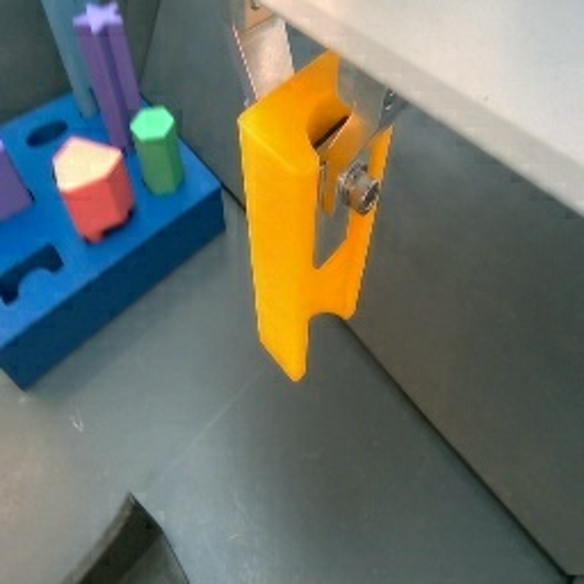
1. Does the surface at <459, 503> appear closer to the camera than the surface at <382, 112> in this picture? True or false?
false
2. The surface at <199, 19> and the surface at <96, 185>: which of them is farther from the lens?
the surface at <199, 19>
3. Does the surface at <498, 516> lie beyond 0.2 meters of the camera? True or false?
true
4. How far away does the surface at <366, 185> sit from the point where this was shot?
0.120 meters
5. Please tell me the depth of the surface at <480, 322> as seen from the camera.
0.286 meters
